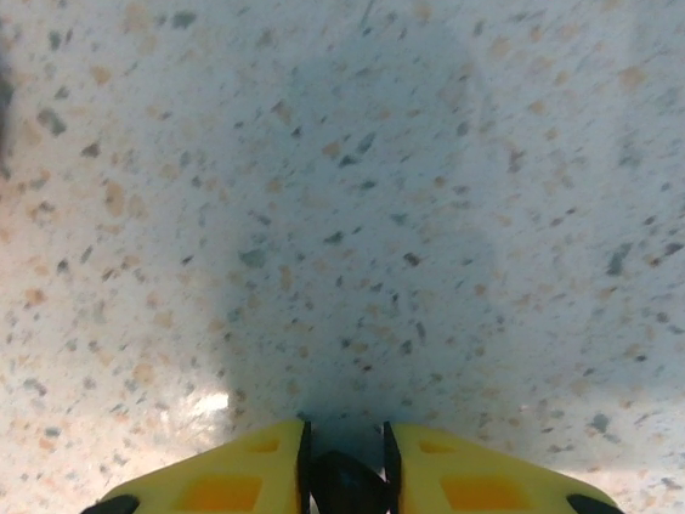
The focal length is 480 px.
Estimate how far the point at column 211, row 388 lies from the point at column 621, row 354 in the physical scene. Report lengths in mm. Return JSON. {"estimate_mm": 76}
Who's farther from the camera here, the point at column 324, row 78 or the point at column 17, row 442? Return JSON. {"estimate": "point at column 17, row 442"}
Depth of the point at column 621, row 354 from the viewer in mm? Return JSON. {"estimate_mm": 85}
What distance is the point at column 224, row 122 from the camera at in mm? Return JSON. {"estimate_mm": 78}
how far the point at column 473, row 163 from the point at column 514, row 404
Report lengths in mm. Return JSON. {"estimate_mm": 46}
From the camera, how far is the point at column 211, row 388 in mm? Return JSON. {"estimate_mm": 91}
